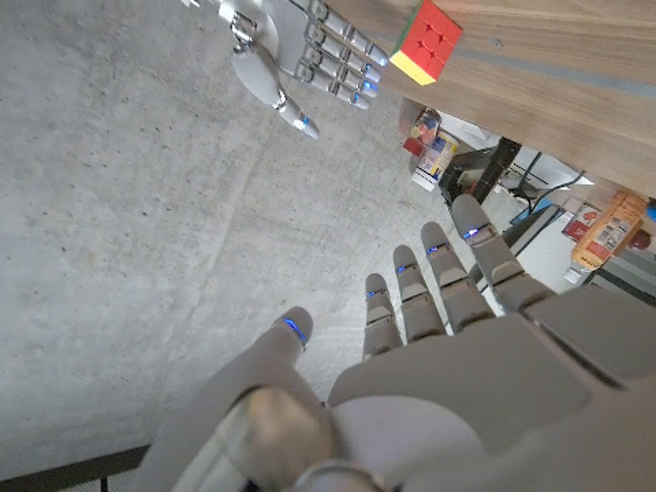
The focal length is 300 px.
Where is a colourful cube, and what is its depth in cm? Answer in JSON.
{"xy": [425, 40], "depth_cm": 34.0}
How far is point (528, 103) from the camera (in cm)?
40.8
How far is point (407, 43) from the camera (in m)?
0.339
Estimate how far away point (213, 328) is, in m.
1.080
